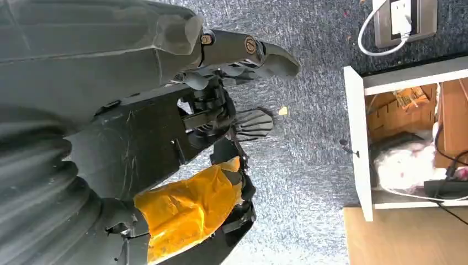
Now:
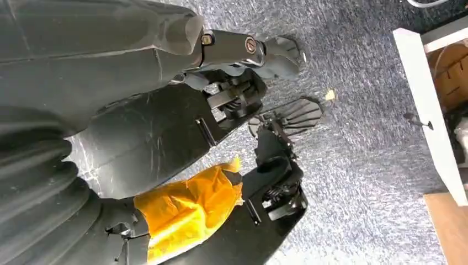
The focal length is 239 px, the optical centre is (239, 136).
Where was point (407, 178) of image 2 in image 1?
[333, 192]
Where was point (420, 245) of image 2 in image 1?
[333, 248]
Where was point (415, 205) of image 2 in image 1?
[335, 215]
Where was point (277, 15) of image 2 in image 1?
[249, 27]
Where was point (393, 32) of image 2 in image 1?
[344, 68]
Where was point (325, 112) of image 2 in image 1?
[277, 126]
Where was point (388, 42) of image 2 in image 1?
[338, 76]
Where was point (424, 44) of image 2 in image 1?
[365, 88]
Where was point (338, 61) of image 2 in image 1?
[295, 82]
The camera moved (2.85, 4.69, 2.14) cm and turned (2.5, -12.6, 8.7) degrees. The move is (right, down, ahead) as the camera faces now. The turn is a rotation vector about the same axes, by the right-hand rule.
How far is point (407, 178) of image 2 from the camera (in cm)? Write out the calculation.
Match in image 1: (333, 192)
Lens distortion: small
Without the rotation = (333, 192) rotated by (-2.5, 12.6, -8.7) degrees = (412, 190)
Parallax in y = 190 − 178 = 12 px
Pixels from centre = 190 − 136 = 54 px
Depth = (focal length × move down − pixels from centre × move ahead) / parallax = (239 × 4.69 − 54 × 2.14) / 12 = (1120.91 − 115.56) / 12 = 1005.35 / 12 = 83.8 cm
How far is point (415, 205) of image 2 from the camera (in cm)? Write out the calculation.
Match in image 1: (335, 215)
Lens distortion: small
Without the rotation = (335, 215) rotated by (-2.5, 12.6, -8.7) degrees = (419, 216)
Parallax in y = 216 − 205 = 11 px
Pixels from centre = 216 − 136 = 80 px
Depth = (focal length × move down − pixels from centre × move ahead) / parallax = (239 × 4.69 − 80 × 2.14) / 11 = (1120.91 − 171.2) / 11 = 949.71 / 11 = 86.3 cm
